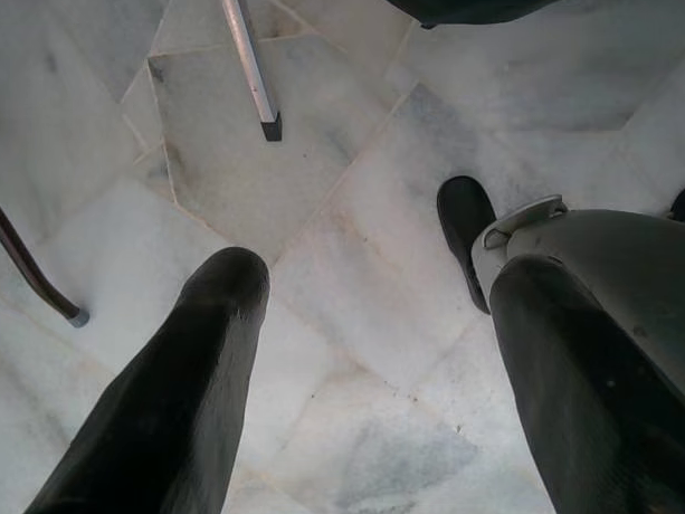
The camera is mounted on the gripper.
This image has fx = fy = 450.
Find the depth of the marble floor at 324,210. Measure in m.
Looking through the camera, the marble floor at 324,210 is about 0.619 m away.
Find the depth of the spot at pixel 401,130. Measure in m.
Looking through the camera, the spot at pixel 401,130 is about 0.590 m away.
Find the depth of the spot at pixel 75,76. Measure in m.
Looking through the camera, the spot at pixel 75,76 is about 0.625 m away.
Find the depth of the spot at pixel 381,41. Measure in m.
Looking through the camera, the spot at pixel 381,41 is about 0.576 m away.
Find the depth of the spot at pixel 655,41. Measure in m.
Looking through the camera, the spot at pixel 655,41 is about 0.538 m away.
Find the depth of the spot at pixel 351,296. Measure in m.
Looking through the camera, the spot at pixel 351,296 is about 0.633 m away.
